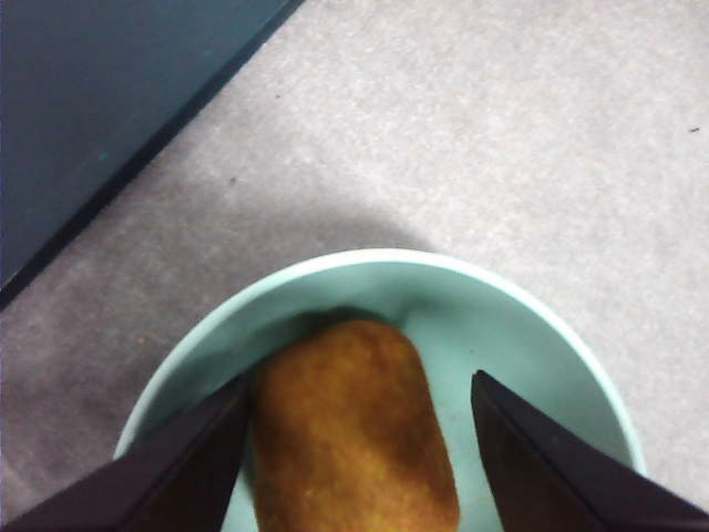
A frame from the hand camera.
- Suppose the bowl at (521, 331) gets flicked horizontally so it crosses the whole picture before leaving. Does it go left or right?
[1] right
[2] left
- [2] left
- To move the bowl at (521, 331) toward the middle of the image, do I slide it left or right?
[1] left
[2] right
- [1] left
